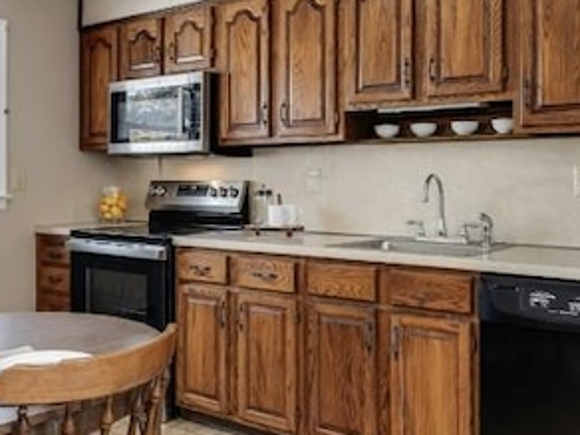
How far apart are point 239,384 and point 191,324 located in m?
0.40

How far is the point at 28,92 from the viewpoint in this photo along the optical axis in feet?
14.5

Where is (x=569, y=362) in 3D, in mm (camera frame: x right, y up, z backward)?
(929, -486, -2447)

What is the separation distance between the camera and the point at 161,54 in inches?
166

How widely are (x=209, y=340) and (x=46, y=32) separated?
2.33 m

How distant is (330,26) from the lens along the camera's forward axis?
136 inches

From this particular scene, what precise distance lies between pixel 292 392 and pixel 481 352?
0.92 m

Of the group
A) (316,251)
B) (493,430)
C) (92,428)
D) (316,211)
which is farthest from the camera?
(316,211)

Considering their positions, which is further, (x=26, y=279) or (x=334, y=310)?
(x=26, y=279)

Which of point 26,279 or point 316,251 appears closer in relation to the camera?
point 316,251

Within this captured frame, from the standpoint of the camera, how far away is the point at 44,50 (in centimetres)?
450

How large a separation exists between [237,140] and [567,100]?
67.7 inches

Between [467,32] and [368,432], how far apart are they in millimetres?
1685

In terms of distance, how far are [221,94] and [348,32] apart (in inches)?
33.7

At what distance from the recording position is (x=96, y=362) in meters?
1.43

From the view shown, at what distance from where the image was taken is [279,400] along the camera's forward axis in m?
3.24

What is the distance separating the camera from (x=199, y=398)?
355 centimetres

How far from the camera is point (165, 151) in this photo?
161 inches

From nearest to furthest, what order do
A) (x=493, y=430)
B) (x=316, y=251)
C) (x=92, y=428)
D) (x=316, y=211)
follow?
(x=92, y=428) < (x=493, y=430) < (x=316, y=251) < (x=316, y=211)

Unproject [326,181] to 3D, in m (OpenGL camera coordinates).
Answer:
(0.19, 0.19, -3.87)

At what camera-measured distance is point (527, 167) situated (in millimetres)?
3209

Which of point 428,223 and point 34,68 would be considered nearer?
point 428,223

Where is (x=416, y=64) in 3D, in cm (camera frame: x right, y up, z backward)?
(54, 66, -318)
